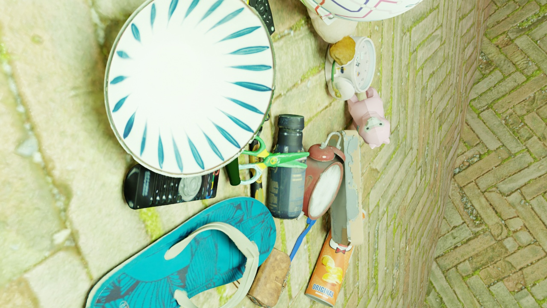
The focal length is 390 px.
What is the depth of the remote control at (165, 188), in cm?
44.2
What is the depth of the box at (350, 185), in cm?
77.2
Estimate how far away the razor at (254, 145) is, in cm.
56.2
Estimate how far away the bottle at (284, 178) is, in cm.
60.6
